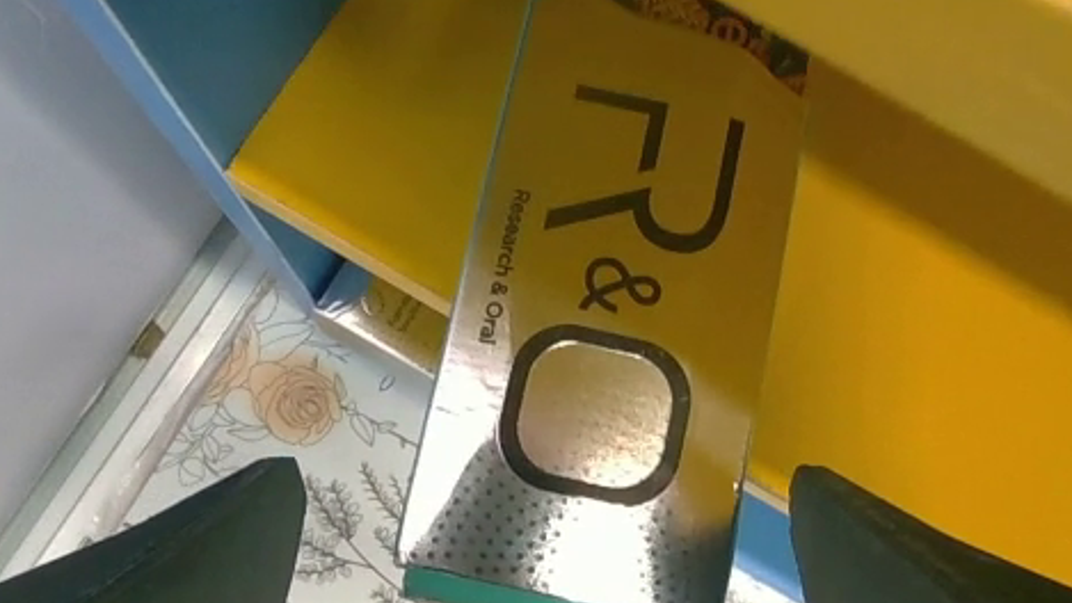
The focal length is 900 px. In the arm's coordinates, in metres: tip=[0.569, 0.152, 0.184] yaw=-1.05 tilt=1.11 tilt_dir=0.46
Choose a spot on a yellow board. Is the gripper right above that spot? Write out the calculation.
Yellow board: at (988, 357)
Where the gripper would land: (542, 484)
Gap right in the image ≈ 0.088 m
Gap up in the image ≈ 0.028 m
Image right, in the arm's axes = (cos(yaw), sin(yaw)) = (cos(-1.05), sin(-1.05)) = (0.498, -0.867)
Image up, in the arm's axes = (-sin(yaw), cos(yaw)) = (0.867, 0.498)
Move = gap right · image right + gap up · image up = 0.088 · (0.498, -0.867) + 0.028 · (0.867, 0.498) = (0.068, -0.062) m
Goal = tip + move = (0.569, 0.152) + (0.068, -0.062) = (0.637, 0.090) m
Length of the move = √(0.068² + (-0.062)²) = 0.092 m
Lined up (within 0.02 m)? 0.092 ≥ 0.02, so no
